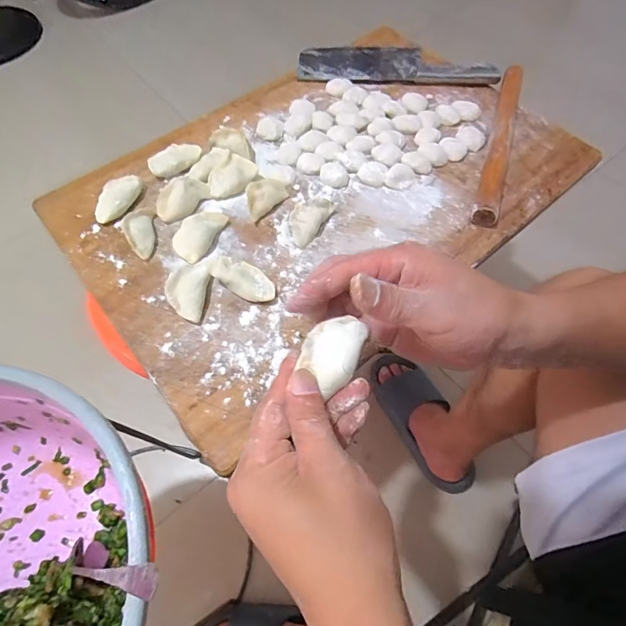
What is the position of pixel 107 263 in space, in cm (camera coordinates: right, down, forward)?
(-21.9, -5.3, 42.2)

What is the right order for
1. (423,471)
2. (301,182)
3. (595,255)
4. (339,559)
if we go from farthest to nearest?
(595,255), (423,471), (301,182), (339,559)

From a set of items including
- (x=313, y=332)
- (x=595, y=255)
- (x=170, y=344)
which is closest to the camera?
(x=313, y=332)

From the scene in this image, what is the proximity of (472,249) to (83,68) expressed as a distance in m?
1.852

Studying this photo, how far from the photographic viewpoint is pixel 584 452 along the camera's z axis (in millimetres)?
405

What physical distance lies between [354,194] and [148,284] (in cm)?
25.3

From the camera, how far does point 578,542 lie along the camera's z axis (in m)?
0.411

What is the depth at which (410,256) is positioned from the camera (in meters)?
0.251

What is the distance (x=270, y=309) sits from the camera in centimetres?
40.0

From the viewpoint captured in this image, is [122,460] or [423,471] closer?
[122,460]

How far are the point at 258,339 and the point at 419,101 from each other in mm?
408

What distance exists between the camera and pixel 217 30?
1634 millimetres

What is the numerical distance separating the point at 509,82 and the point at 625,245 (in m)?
0.953

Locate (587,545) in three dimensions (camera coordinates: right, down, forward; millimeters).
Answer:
(275, 233, 406)

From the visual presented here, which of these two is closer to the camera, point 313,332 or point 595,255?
point 313,332

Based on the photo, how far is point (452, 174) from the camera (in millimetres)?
489

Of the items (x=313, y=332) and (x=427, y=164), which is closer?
(x=313, y=332)

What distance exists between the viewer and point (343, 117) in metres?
0.525

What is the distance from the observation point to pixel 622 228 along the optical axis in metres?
1.169

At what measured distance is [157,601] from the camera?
0.613 m

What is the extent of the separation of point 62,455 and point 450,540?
0.634 meters

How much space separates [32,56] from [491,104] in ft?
5.847

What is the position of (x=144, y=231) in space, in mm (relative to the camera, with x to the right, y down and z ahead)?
(-181, -87, 425)
